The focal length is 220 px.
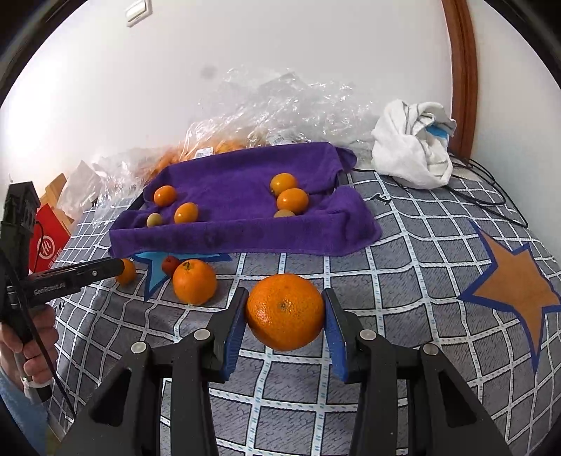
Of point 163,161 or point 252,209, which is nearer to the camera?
point 252,209

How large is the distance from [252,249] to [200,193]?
17.7 cm

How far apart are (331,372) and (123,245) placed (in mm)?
296

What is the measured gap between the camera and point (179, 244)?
9.05 inches

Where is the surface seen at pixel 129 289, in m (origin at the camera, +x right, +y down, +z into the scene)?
(-0.190, 0.061, 0.207)

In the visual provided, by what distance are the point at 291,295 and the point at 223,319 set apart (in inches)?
1.30

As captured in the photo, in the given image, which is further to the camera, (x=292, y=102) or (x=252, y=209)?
(x=292, y=102)

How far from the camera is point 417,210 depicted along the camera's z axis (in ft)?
0.764

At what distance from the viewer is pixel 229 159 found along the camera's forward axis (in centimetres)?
36.8

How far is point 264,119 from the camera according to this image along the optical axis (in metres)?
0.418

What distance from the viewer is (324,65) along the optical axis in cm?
36.6

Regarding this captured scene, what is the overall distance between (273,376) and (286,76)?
53.0 centimetres

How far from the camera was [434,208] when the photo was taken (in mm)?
233

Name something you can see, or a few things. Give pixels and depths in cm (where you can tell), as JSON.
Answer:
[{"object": "black cable", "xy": [492, 203]}, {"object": "red box", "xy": [47, 241]}, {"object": "purple towel tray", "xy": [242, 239], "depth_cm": 21.7}]

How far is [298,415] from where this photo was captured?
0.104m

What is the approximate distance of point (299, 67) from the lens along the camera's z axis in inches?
14.71

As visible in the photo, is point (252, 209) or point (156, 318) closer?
point (156, 318)

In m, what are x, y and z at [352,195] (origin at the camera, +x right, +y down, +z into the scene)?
(0.068, -0.044, 0.209)
